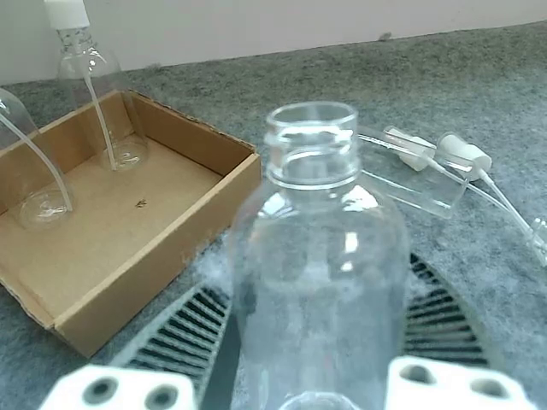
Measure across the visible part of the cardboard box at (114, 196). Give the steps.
True size ≈ 15.9 cm
Edge pixels: (13, 295), (194, 119)
Size in the image = √((194 - 13)² + (295 - 119)²) = 252 px
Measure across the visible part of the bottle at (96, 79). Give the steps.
True size ≈ 3.8 cm
Edge pixels: (68, 93), (120, 69)
Size in the image = √((120 - 68)² + (93 - 69)²) = 57 px
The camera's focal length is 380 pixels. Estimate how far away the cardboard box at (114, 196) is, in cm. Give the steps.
Depth = focal length × true size / size in the image = 380 × 15.9 / 252 = 24.0 cm
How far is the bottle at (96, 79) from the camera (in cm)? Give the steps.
Depth = focal length × true size / size in the image = 380 × 3.8 / 57 = 25.3 cm
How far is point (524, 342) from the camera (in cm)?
20.5
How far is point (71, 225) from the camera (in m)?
0.269
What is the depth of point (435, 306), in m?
0.096
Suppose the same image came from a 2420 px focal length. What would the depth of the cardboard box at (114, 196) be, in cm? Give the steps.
Depth = focal length × true size / size in the image = 2420 × 15.9 / 252 = 152.7 cm
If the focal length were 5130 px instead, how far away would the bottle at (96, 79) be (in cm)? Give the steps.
Depth = focal length × true size / size in the image = 5130 × 3.8 / 57 = 342.0 cm
